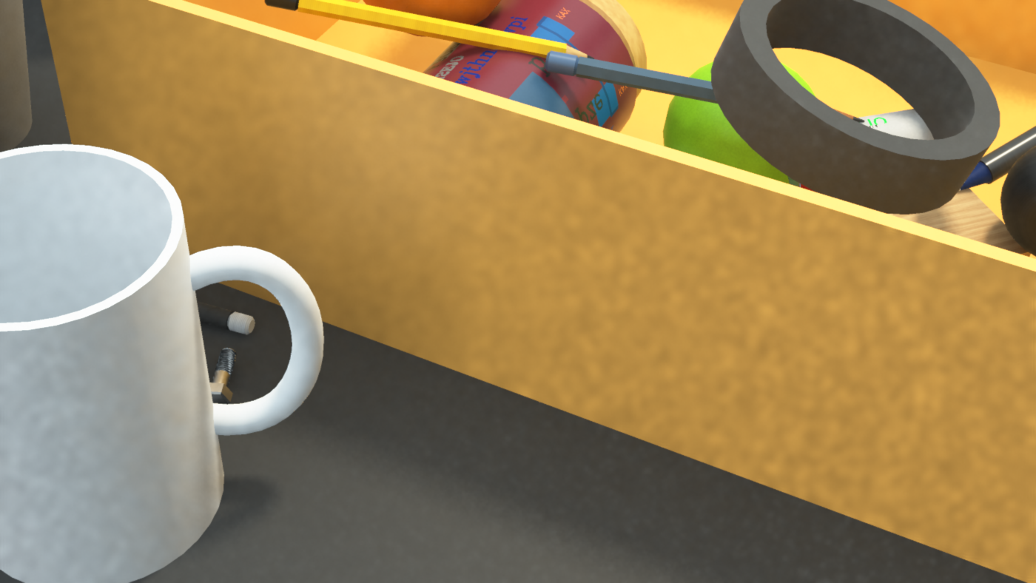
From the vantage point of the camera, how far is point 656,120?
643 millimetres

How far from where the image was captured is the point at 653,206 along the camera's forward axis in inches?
17.32

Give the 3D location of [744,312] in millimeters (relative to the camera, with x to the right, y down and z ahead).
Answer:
(70, 6, 450)

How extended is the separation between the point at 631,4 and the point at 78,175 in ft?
1.143

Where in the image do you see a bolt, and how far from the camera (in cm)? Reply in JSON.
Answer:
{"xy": [223, 377], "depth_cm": 51.2}

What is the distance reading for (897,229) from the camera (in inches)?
15.98

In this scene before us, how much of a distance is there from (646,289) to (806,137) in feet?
0.227

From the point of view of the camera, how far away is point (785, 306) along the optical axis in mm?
441

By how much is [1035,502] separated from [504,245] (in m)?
0.183

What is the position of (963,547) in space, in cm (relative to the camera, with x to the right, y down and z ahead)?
(14.3, 8.2, 46.9)

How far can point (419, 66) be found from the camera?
66.9 centimetres

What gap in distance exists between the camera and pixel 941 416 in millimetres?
440

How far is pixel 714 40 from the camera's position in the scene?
0.693 m

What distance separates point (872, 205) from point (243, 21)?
0.695 ft

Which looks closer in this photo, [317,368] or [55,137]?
[317,368]

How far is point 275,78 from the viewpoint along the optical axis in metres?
0.479

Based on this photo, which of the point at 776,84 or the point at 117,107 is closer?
the point at 776,84
